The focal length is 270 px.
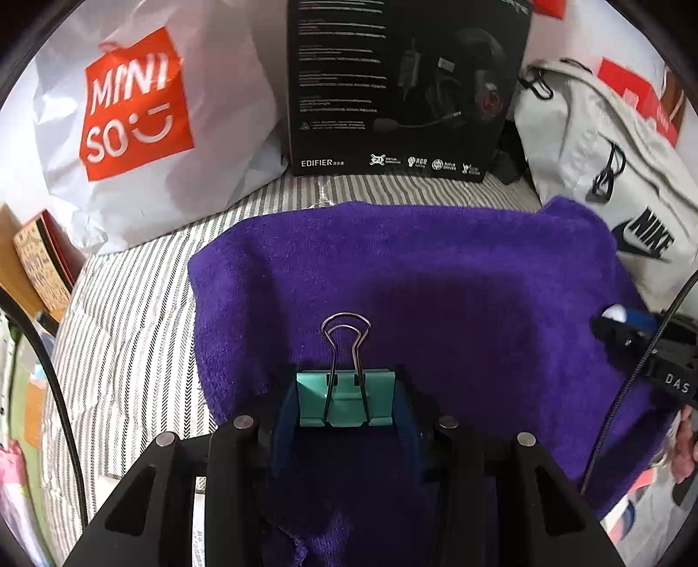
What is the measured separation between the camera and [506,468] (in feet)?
0.191

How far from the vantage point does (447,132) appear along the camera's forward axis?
0.203 metres

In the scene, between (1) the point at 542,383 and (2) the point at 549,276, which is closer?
(1) the point at 542,383

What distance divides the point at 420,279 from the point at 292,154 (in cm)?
16.1

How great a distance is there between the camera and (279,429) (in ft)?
0.243

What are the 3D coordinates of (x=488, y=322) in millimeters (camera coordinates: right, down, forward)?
(88, 12, 147)

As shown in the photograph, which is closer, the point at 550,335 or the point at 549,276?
the point at 550,335

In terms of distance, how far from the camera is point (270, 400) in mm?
87

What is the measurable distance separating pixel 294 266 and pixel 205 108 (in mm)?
114

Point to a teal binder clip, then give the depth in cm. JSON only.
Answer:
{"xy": [345, 399], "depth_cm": 10.8}

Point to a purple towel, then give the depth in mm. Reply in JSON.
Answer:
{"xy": [415, 271], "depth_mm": 163}

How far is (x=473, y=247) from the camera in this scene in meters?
0.168

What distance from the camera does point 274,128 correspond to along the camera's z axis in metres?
0.190

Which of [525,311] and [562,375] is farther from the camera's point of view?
[525,311]

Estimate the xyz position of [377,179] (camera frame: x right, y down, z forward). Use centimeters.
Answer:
(3.2, -12.0, 23.8)

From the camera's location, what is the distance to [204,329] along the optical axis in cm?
10.7

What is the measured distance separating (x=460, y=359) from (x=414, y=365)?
27 mm

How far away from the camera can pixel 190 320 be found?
14.8 cm

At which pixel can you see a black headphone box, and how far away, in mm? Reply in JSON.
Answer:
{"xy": [402, 87], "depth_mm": 165}

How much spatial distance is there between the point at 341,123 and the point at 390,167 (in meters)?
0.067

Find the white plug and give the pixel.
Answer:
(614,312)
